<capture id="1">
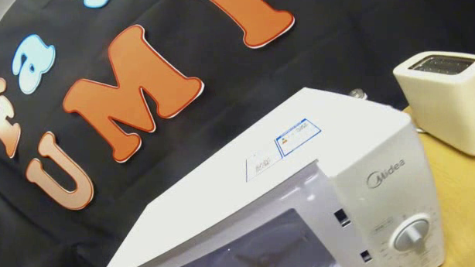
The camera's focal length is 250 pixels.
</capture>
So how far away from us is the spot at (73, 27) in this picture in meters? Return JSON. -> {"value_m": 0.621}
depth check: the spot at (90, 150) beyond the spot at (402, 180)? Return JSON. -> {"value": true}
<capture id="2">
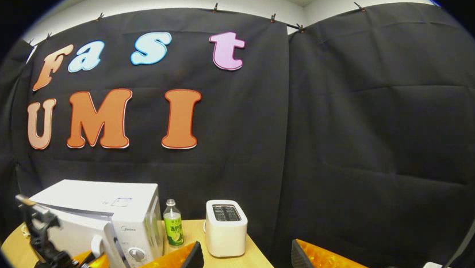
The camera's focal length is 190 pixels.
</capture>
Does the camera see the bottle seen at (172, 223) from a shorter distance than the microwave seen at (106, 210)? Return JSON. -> {"value": false}
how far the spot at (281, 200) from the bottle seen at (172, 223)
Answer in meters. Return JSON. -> {"value_m": 0.652}
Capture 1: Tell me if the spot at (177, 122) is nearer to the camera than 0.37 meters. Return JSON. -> {"value": false}
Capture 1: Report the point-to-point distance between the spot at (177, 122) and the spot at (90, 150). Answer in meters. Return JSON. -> {"value_m": 0.331}
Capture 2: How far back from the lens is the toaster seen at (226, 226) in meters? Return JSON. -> {"value_m": 0.475}
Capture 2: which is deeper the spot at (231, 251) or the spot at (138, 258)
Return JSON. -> {"value": "spot at (231, 251)"}
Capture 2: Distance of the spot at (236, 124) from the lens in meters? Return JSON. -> {"value_m": 0.945}
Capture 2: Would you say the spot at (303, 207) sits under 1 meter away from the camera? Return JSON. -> {"value": true}
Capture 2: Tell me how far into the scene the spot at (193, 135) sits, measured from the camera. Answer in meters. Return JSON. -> {"value_m": 0.867}
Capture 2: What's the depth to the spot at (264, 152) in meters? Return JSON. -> {"value_m": 0.971}
